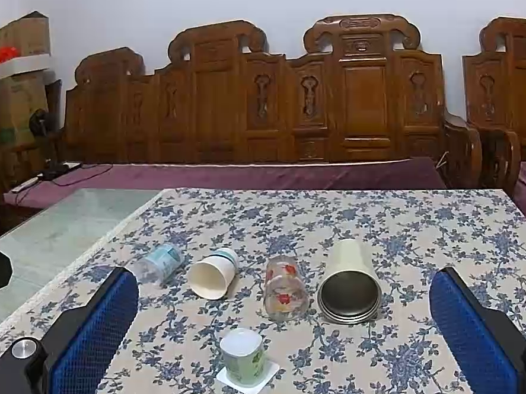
To grasp the cup seen at (212,275), the gripper must open about 6.2 cm.
The cup seen at (212,275) has a depth from the camera of 56.4 cm.
